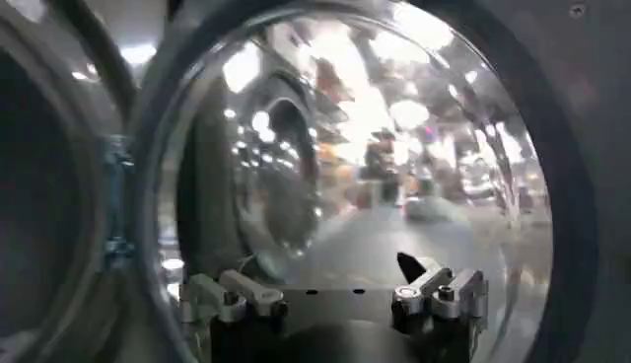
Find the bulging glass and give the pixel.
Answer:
(364, 177)

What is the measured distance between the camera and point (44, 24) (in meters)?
0.321

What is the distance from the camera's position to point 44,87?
32.4 cm

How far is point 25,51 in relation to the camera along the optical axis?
0.310 meters

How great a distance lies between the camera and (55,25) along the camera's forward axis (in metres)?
0.328
